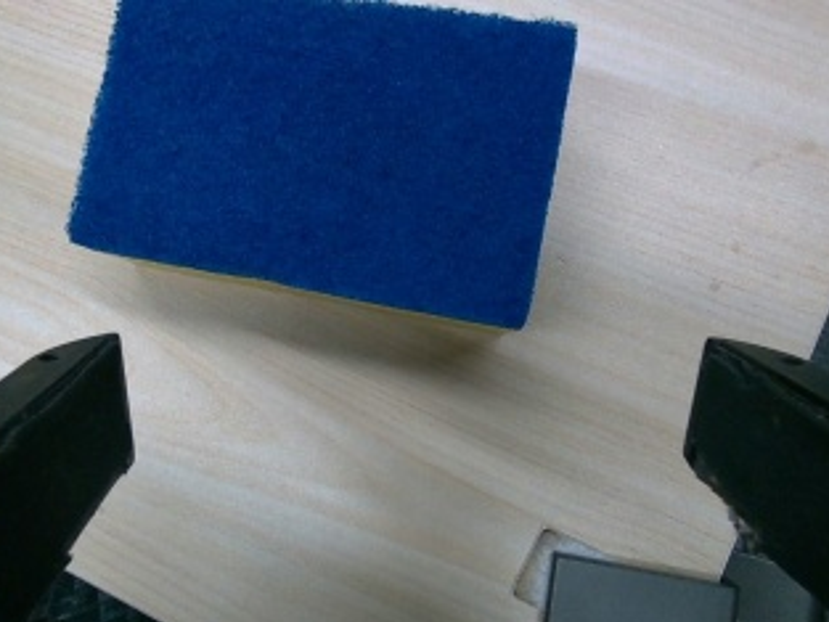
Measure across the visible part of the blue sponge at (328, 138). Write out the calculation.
True size: about 10.9 cm
Opposite edges: (99, 97), (553, 179)
Size in the image = sqrt((553 - 99)^2 + (179 - 97)^2) = 461 px
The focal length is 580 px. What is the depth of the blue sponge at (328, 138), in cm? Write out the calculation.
Depth = focal length * true size / size in the image = 580 * 10.9 / 461 = 13.7 cm
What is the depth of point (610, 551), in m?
0.15
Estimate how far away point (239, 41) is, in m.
0.14
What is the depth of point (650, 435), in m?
0.15
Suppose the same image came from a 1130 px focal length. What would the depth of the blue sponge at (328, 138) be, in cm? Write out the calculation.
Depth = focal length * true size / size in the image = 1130 * 10.9 / 461 = 26.7 cm
